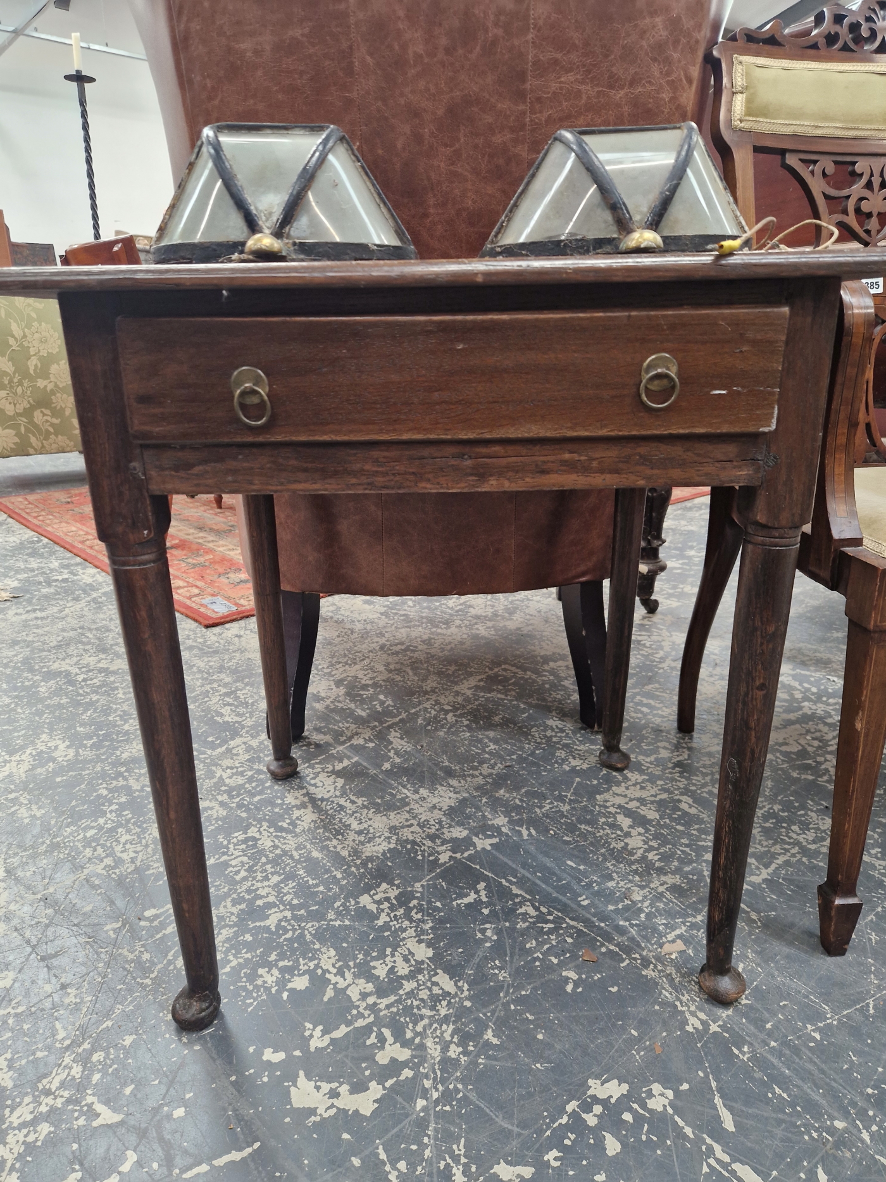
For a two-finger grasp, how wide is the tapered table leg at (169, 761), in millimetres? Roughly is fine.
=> approx. 48 millimetres
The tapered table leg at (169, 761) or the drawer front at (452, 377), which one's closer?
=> the drawer front
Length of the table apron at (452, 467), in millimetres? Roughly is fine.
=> approx. 556 millimetres
